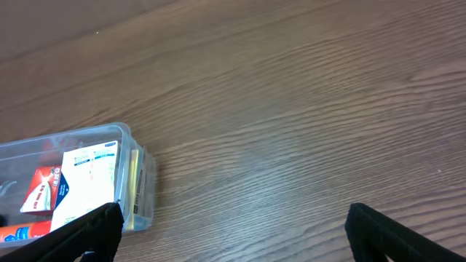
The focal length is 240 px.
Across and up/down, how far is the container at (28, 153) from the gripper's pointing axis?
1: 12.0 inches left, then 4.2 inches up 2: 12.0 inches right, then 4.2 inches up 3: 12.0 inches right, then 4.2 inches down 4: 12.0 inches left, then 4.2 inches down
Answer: 4
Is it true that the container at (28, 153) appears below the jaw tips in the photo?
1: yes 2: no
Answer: 2
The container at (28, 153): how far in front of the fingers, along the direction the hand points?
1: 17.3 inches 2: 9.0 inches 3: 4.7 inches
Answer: 2
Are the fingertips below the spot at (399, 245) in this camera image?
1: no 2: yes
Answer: 1
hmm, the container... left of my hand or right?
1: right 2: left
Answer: 2
